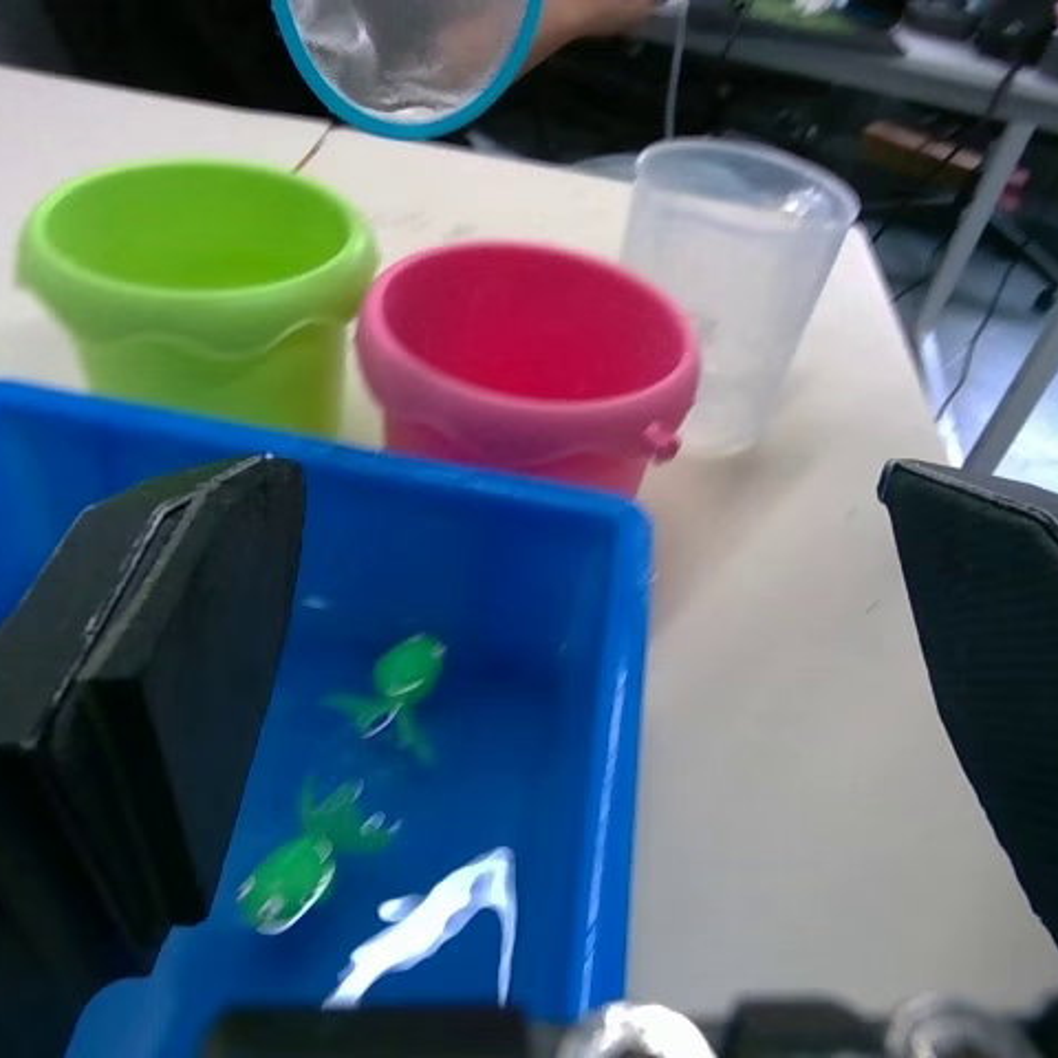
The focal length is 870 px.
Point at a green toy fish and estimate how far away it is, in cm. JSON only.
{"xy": [292, 880], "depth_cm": 19.3}
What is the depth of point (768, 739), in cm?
27.9
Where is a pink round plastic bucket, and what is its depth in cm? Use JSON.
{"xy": [483, 395], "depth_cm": 23.9}
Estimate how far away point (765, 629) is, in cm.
31.9
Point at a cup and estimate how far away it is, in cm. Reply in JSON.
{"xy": [737, 225], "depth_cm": 33.0}
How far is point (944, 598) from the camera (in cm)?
9.0
